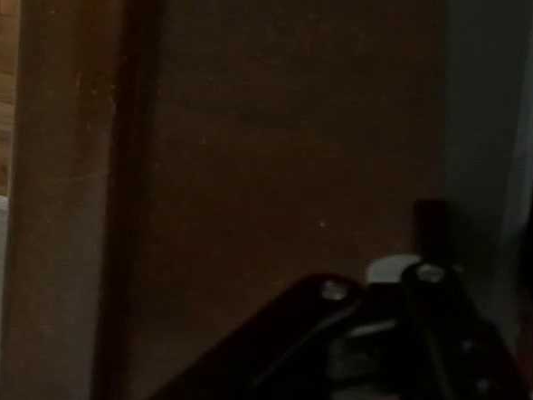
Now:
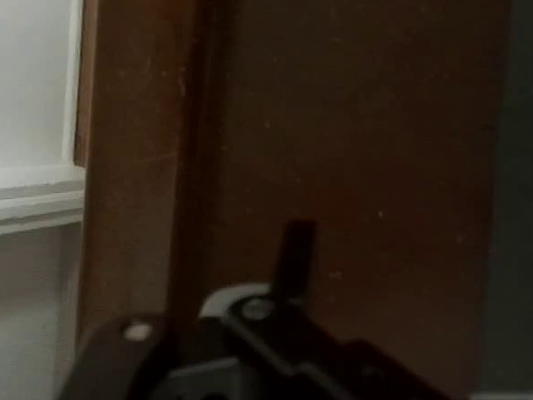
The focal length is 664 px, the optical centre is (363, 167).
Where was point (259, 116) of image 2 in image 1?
[194, 132]
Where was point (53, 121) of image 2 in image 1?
out of view
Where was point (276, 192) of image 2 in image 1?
[214, 205]
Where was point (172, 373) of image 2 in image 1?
on the gripper
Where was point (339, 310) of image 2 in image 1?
hidden
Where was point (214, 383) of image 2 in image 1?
on the gripper
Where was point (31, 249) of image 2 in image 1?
out of view
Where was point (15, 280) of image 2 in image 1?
out of view
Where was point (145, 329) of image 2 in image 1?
on the gripper
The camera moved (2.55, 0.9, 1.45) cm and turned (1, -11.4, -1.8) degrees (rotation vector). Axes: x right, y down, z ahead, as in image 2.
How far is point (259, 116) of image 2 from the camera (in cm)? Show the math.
Match in image 1: (194, 132)
Lens distortion: small
Corrected for the turn = (194, 132) rotated by (-1, 11.4, 1.8) degrees = (331, 141)
Parallax in x = 331 − 259 = 72 px
Pixels from centre = 331 − 363 = -32 px
Depth = (focal length × move right − pixels from centre × move ahead) ÷ parallax = (664 × 2.55 − (-32) × 1.45) ÷ 72 = (1693.2 − (-46.4)) ÷ 72 = 1739.6 ÷ 72 = 24.2 cm
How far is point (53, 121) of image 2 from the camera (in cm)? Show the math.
Match in image 1: out of view, so can't triangulate
Estimated depth ≈ 145.1 cm
